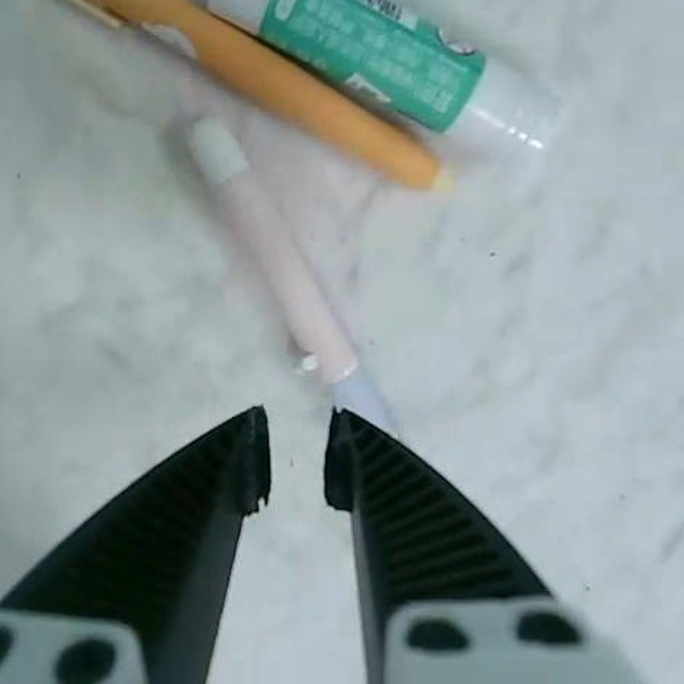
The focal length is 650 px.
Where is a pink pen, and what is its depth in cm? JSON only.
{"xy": [269, 254], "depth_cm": 16.7}
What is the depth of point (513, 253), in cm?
17.0
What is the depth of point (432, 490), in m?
0.110
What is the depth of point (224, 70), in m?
0.148
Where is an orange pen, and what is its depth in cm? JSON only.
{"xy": [263, 82], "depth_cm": 14.8}
